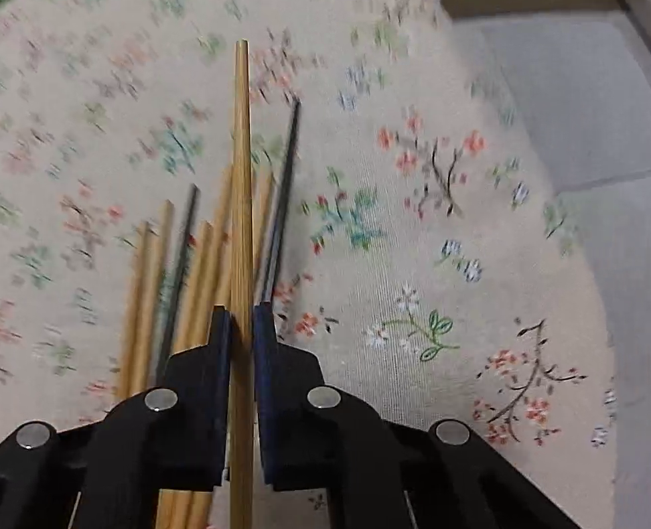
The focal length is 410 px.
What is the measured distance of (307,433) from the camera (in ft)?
0.261

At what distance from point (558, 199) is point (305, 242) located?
13.4cm

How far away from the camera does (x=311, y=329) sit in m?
0.187

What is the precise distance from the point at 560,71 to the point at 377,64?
0.505 metres

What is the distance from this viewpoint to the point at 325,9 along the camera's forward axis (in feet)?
0.746

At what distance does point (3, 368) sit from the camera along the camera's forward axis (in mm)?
208

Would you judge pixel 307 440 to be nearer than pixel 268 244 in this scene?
Yes

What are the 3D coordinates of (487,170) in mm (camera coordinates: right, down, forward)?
(80, -43, 187)

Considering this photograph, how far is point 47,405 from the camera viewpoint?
0.649 ft

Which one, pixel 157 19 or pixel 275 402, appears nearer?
pixel 275 402

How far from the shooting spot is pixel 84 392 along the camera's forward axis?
0.196 m

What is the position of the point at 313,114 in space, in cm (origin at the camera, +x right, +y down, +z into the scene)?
(-0.5, -8.1, 21.3)

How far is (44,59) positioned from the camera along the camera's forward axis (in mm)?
270

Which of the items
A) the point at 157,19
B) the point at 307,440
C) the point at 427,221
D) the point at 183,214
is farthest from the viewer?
the point at 157,19

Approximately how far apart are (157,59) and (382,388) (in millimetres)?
250

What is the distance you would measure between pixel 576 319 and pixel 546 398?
0.122 feet

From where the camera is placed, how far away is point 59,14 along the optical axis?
0.281 meters

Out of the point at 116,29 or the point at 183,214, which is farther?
the point at 116,29

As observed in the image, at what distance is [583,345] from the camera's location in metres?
0.160

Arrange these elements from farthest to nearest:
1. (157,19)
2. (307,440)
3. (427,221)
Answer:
(157,19) > (427,221) > (307,440)

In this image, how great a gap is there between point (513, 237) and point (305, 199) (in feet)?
0.341

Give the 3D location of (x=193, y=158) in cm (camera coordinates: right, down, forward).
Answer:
(-7.4, -6.0, 21.9)

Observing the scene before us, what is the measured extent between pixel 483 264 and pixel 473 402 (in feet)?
0.199
